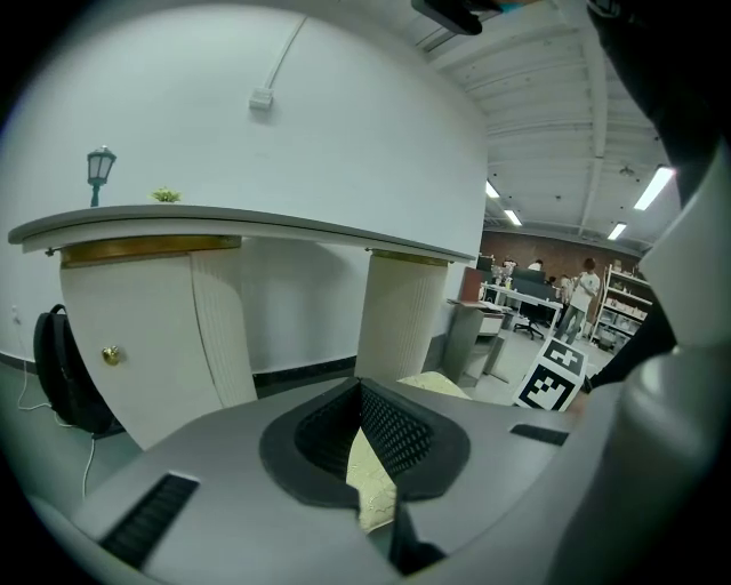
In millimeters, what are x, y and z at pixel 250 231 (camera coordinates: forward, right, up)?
(176, -129, 72)

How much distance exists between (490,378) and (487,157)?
2277 mm

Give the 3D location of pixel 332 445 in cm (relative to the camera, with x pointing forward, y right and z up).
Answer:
(7.5, -1.5, -8.3)

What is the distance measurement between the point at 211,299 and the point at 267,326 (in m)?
0.536

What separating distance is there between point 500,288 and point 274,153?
370.0 cm

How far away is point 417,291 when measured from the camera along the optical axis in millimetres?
499

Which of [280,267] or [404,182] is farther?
[404,182]

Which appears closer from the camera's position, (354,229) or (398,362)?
(354,229)

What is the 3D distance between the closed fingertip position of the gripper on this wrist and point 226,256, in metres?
0.308

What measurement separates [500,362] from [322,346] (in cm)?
215.4

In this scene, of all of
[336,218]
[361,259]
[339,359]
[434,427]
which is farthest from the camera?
[339,359]

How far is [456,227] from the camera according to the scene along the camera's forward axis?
122.2cm

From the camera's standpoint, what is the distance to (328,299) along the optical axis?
834mm

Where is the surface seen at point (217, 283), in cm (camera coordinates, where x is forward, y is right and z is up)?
(23.8, -23.9, 1.5)

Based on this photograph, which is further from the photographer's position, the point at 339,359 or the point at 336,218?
the point at 339,359

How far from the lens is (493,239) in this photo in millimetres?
4690

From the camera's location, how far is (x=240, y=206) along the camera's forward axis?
0.536 metres

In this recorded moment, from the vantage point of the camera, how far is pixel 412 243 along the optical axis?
1.128 feet

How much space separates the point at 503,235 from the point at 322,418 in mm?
6617

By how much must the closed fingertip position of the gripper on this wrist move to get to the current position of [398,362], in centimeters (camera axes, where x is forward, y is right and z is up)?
(46.0, 12.0, -19.1)

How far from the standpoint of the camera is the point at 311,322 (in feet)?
2.685

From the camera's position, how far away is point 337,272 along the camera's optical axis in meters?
0.821

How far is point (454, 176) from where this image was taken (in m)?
1.066

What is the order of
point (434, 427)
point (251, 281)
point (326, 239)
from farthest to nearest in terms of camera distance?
point (251, 281) > point (326, 239) > point (434, 427)

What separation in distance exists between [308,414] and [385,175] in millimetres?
1011

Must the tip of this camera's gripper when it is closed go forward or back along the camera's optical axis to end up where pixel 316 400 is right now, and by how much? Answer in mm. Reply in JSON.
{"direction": "back", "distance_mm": 31}

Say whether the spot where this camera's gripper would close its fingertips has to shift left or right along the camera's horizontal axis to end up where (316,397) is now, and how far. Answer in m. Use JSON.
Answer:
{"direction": "left", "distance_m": 0.032}
